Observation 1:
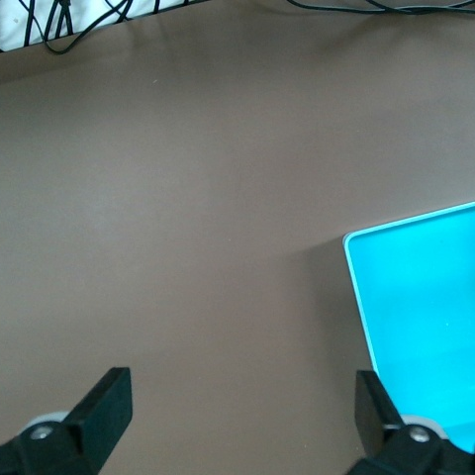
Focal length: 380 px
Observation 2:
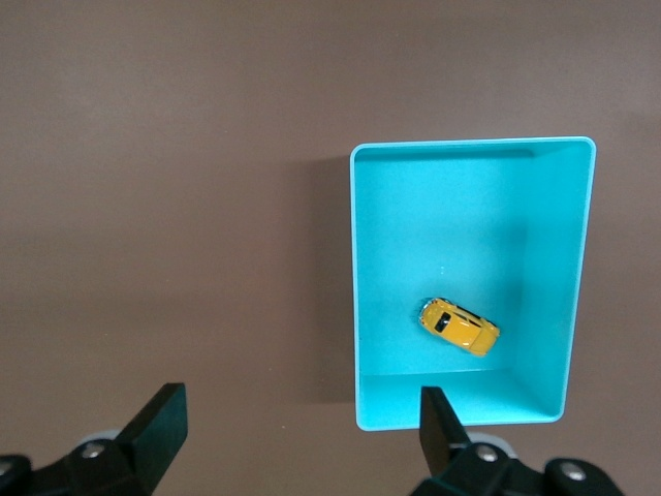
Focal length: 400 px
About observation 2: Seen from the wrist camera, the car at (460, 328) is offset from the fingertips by 0.172 m to the right.
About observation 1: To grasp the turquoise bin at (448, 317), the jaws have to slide right.
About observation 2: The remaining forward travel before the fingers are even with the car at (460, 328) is 0.324 m.
